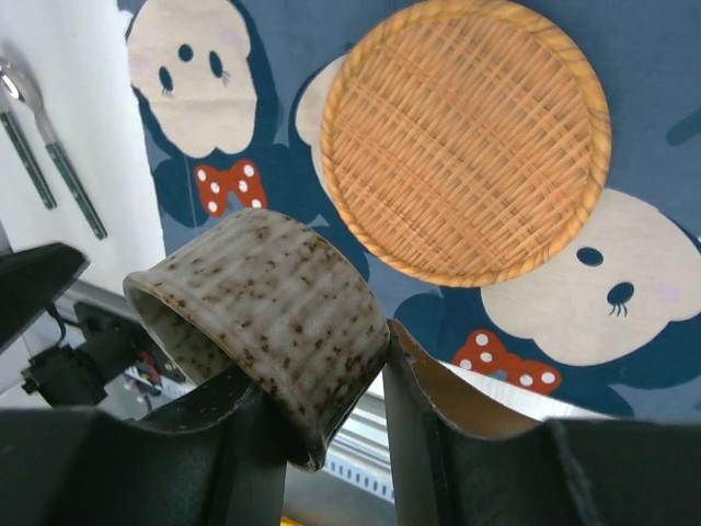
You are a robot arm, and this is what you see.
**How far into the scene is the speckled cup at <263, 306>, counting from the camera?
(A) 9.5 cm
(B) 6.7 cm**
A

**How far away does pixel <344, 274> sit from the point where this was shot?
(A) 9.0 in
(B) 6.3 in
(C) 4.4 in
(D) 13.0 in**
C

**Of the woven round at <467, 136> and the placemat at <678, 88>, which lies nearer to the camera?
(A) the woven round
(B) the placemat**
B

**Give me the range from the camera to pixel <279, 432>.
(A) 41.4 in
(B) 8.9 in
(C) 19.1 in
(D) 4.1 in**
D

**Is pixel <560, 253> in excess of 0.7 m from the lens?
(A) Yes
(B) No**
B

